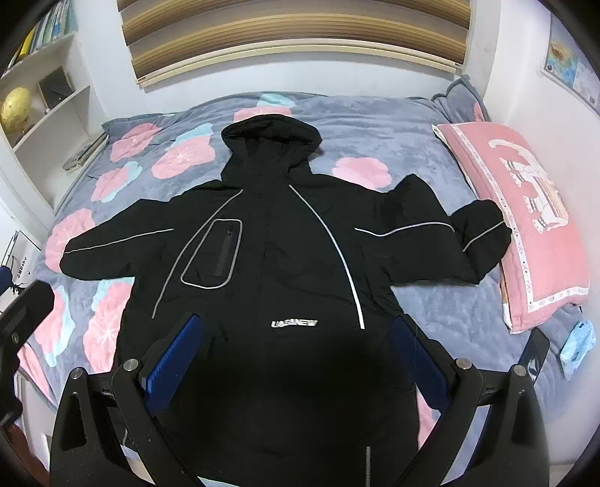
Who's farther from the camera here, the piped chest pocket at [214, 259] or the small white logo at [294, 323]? piped chest pocket
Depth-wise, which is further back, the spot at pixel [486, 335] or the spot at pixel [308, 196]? spot at pixel [308, 196]
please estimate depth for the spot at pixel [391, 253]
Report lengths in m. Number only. 0.402
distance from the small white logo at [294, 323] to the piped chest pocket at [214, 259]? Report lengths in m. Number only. 0.208
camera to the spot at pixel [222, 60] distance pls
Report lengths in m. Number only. 0.633
